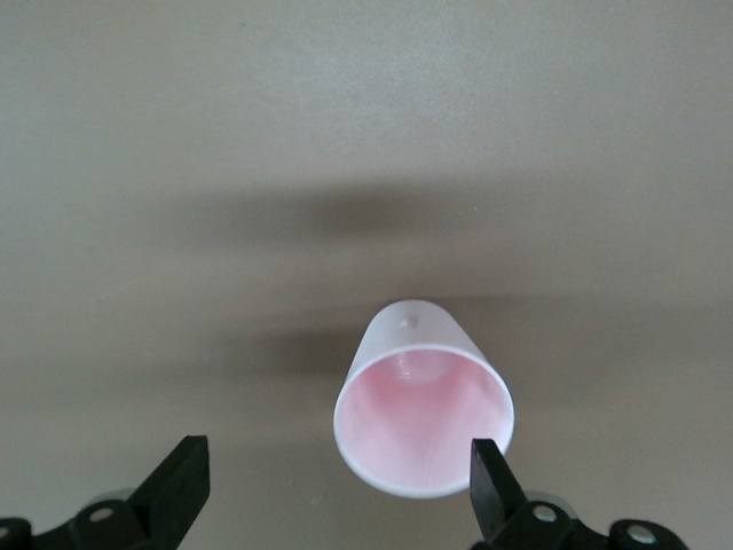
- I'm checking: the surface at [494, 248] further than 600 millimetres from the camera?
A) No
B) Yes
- A
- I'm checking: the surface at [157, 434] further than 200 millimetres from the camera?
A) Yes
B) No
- A
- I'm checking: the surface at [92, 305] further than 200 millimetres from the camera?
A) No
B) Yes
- B
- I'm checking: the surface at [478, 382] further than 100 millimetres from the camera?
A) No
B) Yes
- B
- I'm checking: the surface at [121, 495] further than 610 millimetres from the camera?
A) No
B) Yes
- A
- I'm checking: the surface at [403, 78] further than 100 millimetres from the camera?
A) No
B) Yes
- B
